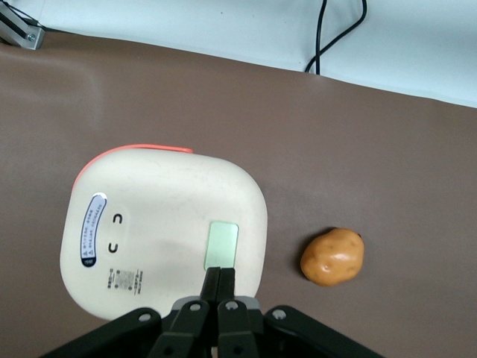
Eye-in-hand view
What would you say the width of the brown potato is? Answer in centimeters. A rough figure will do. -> about 9 centimetres
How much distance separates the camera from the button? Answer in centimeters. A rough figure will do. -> about 25 centimetres
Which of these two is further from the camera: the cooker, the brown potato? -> the brown potato
